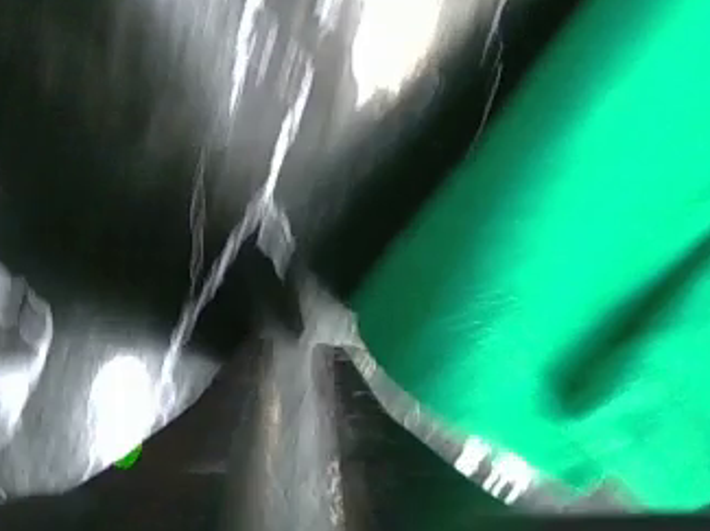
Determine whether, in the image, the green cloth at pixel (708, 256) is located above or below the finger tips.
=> Above
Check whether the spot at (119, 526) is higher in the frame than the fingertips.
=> No
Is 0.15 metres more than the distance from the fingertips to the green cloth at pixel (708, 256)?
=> Yes
